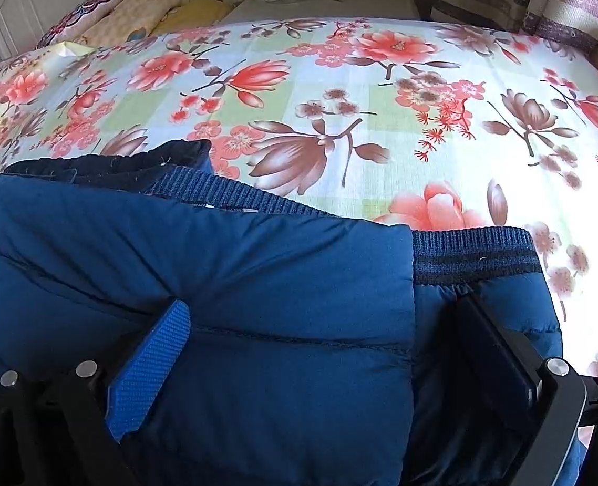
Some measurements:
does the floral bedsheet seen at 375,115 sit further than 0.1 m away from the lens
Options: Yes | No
Yes
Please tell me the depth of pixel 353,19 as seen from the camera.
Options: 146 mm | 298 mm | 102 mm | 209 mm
298 mm
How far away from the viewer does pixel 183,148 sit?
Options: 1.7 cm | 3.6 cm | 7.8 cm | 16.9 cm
16.9 cm
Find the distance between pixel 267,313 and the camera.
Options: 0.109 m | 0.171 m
0.109 m
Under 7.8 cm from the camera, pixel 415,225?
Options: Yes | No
No
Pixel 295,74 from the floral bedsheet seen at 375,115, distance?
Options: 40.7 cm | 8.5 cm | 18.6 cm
8.5 cm
